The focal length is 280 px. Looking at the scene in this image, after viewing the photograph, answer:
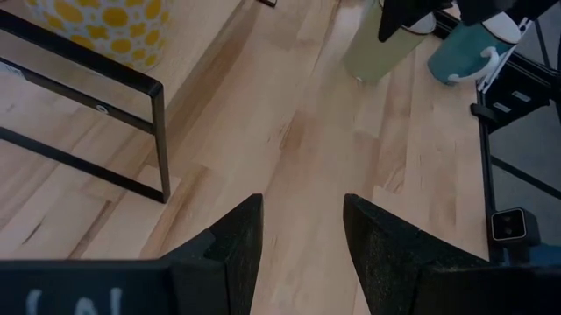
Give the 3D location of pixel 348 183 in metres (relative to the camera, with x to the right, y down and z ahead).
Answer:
(0.090, 0.031, 0.387)

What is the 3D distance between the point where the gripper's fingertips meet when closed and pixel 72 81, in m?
0.165

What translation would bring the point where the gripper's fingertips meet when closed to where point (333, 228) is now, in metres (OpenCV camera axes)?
(0.053, 0.066, 0.241)

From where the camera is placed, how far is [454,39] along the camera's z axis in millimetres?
510

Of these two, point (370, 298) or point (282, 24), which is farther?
point (282, 24)

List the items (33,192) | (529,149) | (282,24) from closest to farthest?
(33,192) → (282,24) → (529,149)

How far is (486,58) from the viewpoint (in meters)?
0.481

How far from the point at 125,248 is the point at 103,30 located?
20.5cm

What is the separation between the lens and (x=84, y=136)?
0.307m

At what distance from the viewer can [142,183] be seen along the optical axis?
0.305m

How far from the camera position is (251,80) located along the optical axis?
413 mm

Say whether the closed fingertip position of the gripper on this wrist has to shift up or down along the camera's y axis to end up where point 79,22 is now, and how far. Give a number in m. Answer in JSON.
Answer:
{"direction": "up", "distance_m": 0.090}

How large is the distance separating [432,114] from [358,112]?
161mm

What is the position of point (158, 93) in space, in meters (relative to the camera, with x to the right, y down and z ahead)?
(-0.068, -0.037, 0.155)

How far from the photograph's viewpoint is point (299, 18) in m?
0.509

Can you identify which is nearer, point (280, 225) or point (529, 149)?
point (280, 225)

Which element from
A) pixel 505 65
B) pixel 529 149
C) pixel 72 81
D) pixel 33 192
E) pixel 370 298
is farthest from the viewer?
pixel 529 149

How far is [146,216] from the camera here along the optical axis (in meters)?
0.291

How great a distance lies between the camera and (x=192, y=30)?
8.74 inches

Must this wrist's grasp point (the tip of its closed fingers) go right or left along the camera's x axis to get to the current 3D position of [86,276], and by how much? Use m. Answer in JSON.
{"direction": "left", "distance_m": 0.034}

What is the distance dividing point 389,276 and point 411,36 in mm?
408

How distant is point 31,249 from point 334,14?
22.53 inches

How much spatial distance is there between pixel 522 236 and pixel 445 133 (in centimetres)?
19.6

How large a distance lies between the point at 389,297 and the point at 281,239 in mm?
260

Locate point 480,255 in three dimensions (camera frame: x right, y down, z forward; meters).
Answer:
(0.285, 0.137, 0.404)

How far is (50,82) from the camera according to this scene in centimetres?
17.3

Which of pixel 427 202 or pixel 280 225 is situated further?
pixel 427 202
